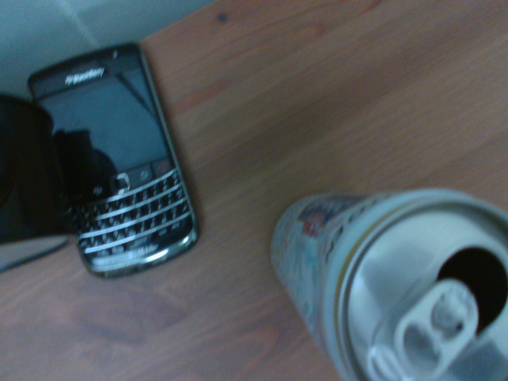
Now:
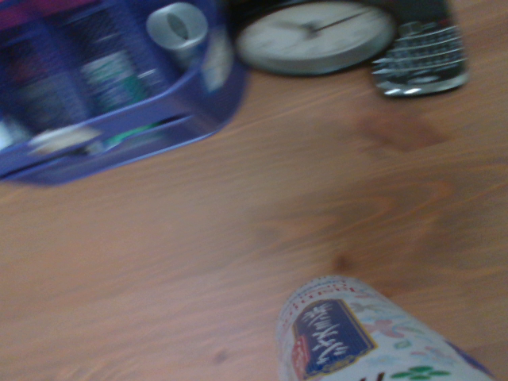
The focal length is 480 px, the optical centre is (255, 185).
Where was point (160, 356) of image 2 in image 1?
out of view
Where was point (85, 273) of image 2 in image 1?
out of view
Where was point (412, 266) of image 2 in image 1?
out of view
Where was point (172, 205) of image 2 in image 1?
out of view
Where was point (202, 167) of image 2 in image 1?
out of view
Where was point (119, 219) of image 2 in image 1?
out of view
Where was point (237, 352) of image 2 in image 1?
out of view
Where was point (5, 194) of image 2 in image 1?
out of view
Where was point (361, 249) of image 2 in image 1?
out of view
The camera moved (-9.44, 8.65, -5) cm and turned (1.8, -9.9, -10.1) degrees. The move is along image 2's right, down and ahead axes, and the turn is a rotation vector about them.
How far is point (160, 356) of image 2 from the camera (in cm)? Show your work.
In image 1: out of view, so can't triangulate
Depth by eye ~ 37.3 cm
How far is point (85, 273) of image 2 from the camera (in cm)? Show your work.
In image 1: out of view, so can't triangulate
Depth by eye ~ 38.7 cm
